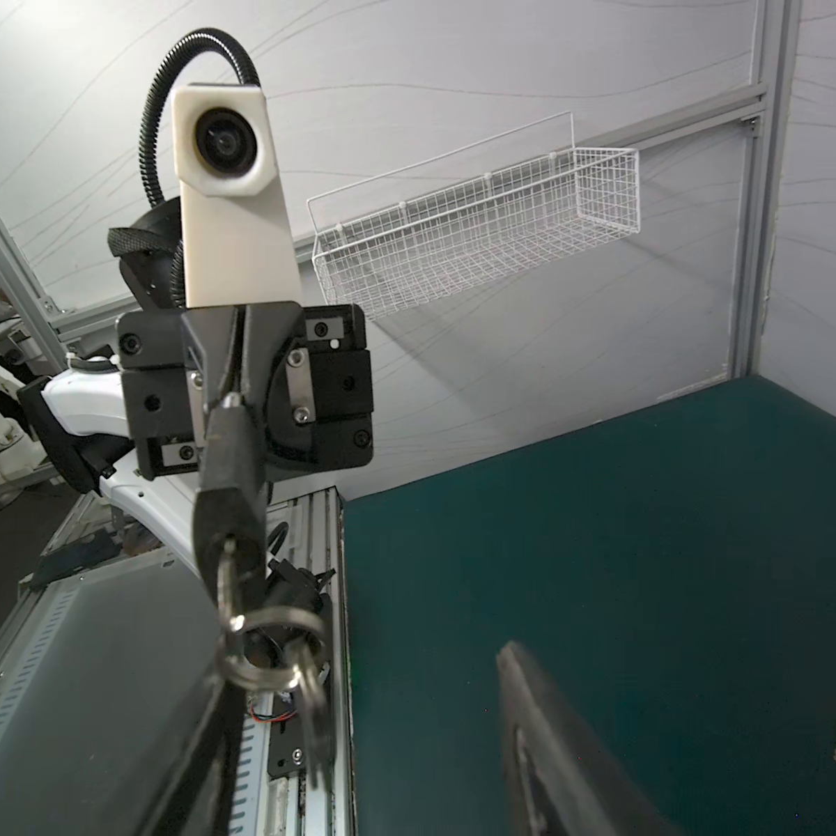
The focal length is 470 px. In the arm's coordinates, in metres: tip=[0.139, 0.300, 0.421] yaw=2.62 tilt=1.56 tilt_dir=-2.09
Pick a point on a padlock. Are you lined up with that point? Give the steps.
Padlock: at (234, 471)
Where the gripper would land if it went straight down: below the picture
Gap right in the picture ≈ -0.016 m
Gap up in the picture ≈ 0.014 m
Picture right, in the arm's axes = (cos(yaw), sin(yaw)) = (cos(2.62), sin(2.62)) = (-0.867, 0.498)
Picture up, in the arm's axes = (-sin(yaw), cos(yaw)) = (-0.498, -0.867)
Move = gap right * picture right + gap up * picture up = -0.016 * (-0.867, 0.498) + 0.014 * (-0.498, -0.867) = (0.007, -0.020) m
Target = tip + move = (0.139, 0.300) + (0.007, -0.020) = (0.146, 0.280) m
Length of the move = sqrt(0.007^2 + (-0.020)^2) = 0.021 m
Lined up (within 0.02 m)? 0.021 >= 0.02, so no
